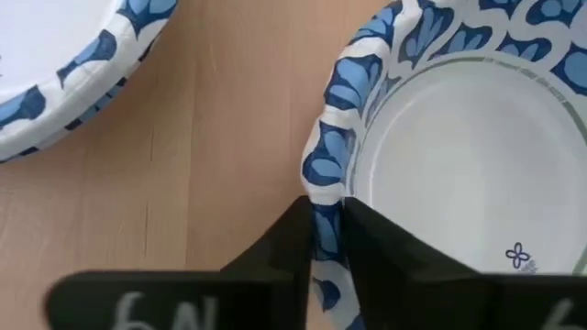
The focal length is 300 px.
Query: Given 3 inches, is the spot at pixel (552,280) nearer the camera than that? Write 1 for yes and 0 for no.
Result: 1
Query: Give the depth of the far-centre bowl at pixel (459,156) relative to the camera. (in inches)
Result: Roughly 5.7 inches.
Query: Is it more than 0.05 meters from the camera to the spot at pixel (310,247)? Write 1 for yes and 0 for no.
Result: 1
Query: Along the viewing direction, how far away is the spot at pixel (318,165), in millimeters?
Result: It's roughly 99 millimeters from the lens.
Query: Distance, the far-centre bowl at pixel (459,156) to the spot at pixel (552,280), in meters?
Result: It's about 0.122 meters.
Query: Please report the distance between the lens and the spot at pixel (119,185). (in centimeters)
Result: Roughly 13.0 centimeters.
